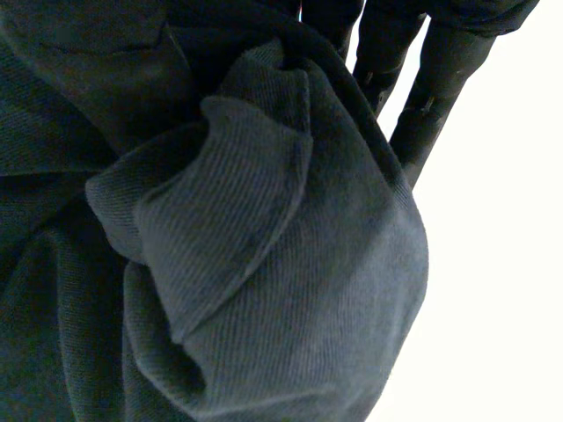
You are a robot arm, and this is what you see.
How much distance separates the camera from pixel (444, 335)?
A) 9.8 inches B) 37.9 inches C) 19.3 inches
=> C
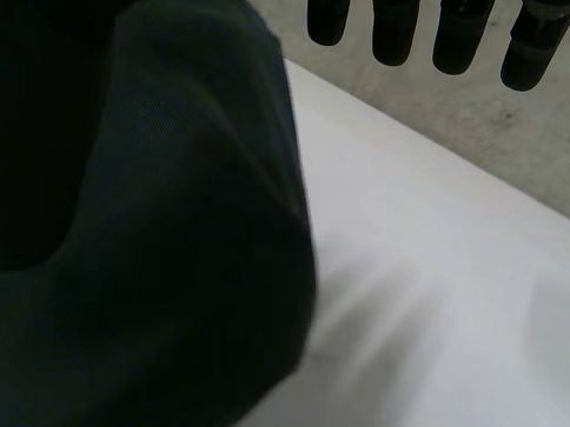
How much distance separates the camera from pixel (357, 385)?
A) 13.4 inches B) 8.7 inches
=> B
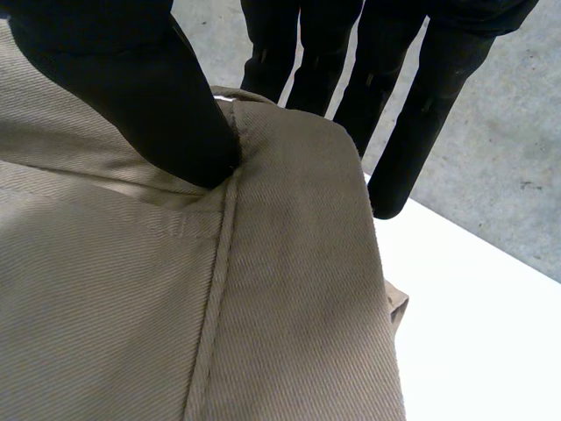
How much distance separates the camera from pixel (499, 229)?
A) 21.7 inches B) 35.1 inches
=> A
